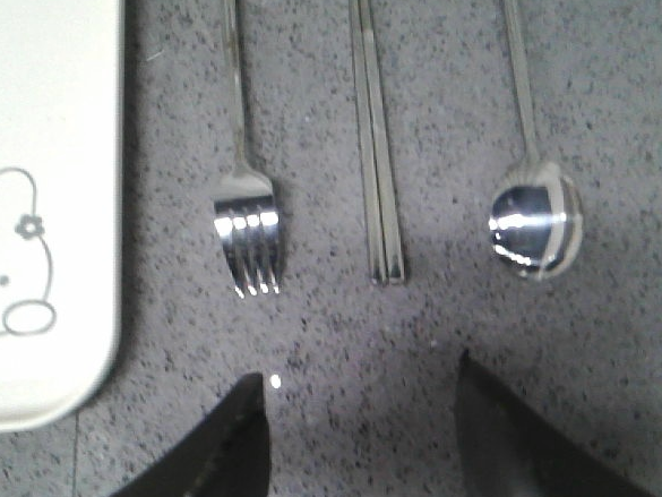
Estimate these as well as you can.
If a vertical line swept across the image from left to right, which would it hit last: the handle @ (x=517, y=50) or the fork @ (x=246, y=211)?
the handle

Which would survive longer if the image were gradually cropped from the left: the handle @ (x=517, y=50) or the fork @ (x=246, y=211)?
the handle

